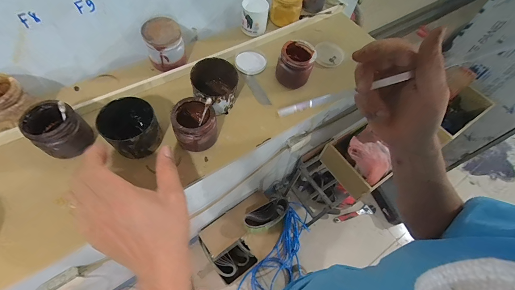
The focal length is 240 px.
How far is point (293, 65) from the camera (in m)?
0.366
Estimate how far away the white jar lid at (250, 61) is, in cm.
42.1
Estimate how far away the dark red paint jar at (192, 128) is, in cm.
32.1
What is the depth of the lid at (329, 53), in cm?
44.4
